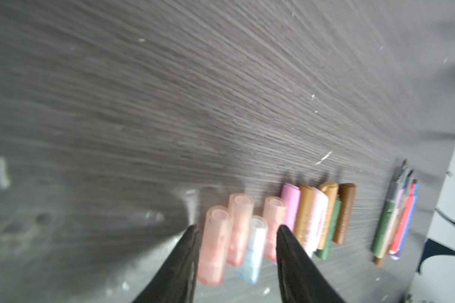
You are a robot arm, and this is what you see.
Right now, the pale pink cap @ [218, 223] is 1 centimetre from the gripper tips.
